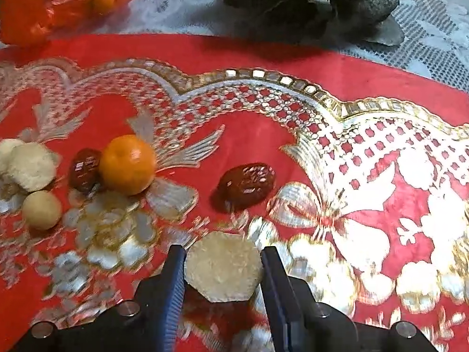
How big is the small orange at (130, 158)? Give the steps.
Physical size: about 3.1 cm
Edge pixels: (117, 191), (139, 138)
Apparent size = sqrt((139 - 117)^2 + (191 - 138)^2) = 57 px
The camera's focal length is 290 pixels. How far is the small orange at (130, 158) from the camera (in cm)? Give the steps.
Distance = focal length * physical size / apparent size = 290 * 3.1 / 57 = 15.8 cm
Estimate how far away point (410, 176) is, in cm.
14.6
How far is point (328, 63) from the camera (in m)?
0.194
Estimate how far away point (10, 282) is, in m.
0.148
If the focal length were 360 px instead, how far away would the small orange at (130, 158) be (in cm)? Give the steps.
Distance = focal length * physical size / apparent size = 360 * 3.1 / 57 = 19.6 cm
